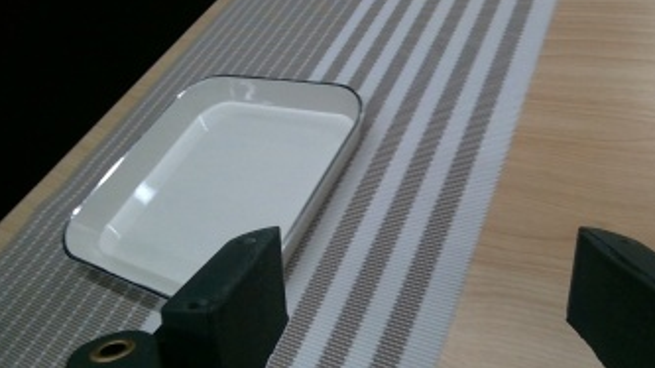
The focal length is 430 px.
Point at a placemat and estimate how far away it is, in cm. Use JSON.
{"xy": [431, 52], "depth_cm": 28.1}
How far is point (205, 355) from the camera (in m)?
0.067
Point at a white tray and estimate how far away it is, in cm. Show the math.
Pixel: (229, 172)
Edges: (138, 282), (317, 83)
Apparent span = √((317 − 138)² + (282 − 83)²) = 268 px
Real span ≈ 15.7 cm
Distance from the camera = focal length × real span / apparent span = 430 × 15.7 / 268 = 25.2 cm
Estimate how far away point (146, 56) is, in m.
0.415
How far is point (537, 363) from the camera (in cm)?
16.1
